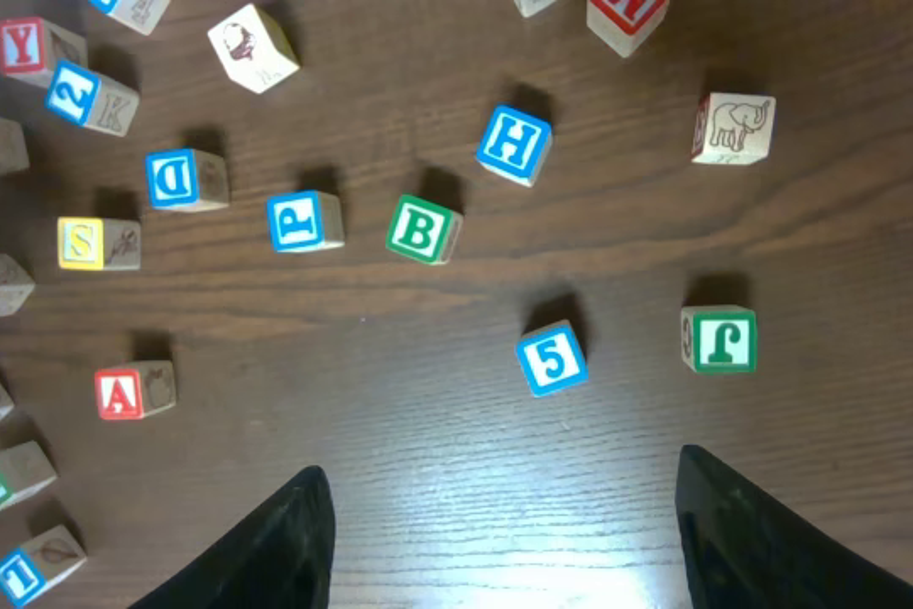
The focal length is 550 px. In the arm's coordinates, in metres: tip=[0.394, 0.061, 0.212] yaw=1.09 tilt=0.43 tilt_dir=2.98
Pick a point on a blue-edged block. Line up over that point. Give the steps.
Blue-edged block: at (548, 347)
Going straight down, the gripper lands at: (543, 361)
Gap right in the image ≈ 0.003 m
Gap up in the image ≈ 0.007 m
Image right, in the arm's axes = (cos(yaw), sin(yaw)) = (cos(1.09), sin(1.09)) = (0.462, 0.887)
Image up, in the arm's axes = (-sin(yaw), cos(yaw)) = (-0.887, 0.462)
Move = gap right × image right + gap up × image up = 0.003 × (0.462, 0.887) + 0.007 × (-0.887, 0.462) = (-0.005, 0.006) m
Goal = tip + move = (0.394, 0.061) + (-0.005, 0.006) = (0.389, 0.067) m
Distance to move = √((-0.005)² + 0.006²) = 0.008 m
Lined up already (within 0.02 m)? 0.008 < 0.02, so yes
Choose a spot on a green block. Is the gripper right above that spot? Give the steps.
Green block: at (717, 327)
Going straight down, the gripper lands at: (543, 361)
Gap right in the image ≈ 0.086 m
Gap up in the image ≈ 0.018 m
Image right, in the arm's axes = (cos(yaw), sin(yaw)) = (cos(1.09), sin(1.09)) = (0.462, 0.887)
Image up, in the arm's axes = (-sin(yaw), cos(yaw)) = (-0.887, 0.462)
Move = gap right × image right + gap up × image up = 0.086 × (0.462, 0.887) + 0.018 × (-0.887, 0.462) = (0.024, 0.085) m
Goal = tip + move = (0.394, 0.061) + (0.024, 0.085) = (0.418, 0.146) m
Distance to move = √(0.024² + 0.085²) = 0.088 m
Lined up (within 0.02 m)? 0.088 ≥ 0.02, so no
